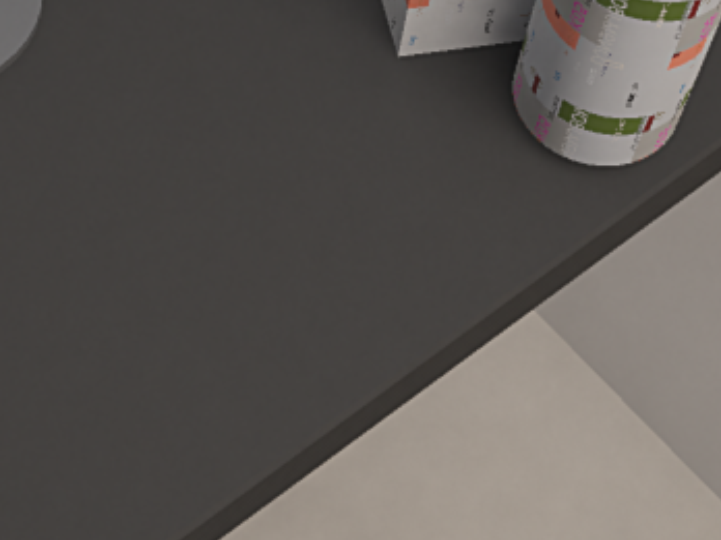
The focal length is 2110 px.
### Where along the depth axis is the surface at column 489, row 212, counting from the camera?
74.6 cm

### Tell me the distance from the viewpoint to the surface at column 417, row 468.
165.4 cm

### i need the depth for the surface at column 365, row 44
77.7 cm

